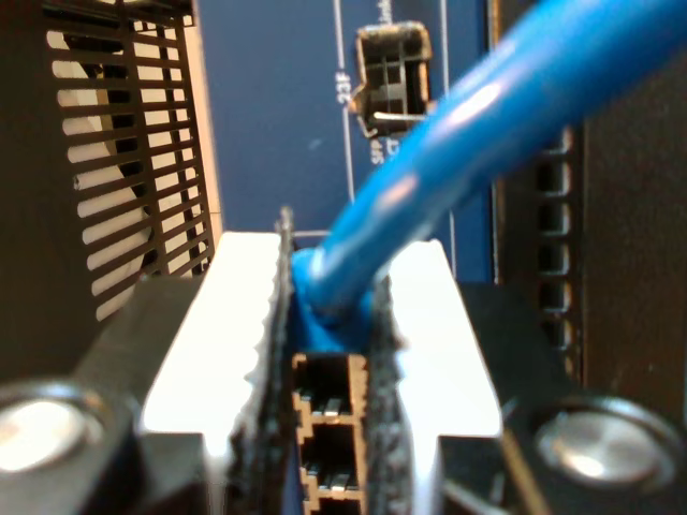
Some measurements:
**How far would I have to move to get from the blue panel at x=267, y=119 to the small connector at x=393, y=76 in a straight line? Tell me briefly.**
~2 cm

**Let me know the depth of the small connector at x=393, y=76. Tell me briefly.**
The depth is 10 cm.

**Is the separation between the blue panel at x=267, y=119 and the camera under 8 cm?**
no

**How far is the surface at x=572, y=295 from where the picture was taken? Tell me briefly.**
It's about 9 cm away.

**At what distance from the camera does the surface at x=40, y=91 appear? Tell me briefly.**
I'd estimate 31 cm.

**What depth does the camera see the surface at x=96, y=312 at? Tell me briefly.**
It's roughly 35 cm from the lens.

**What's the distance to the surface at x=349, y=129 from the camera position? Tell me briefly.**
Roughly 10 cm from the viewpoint.

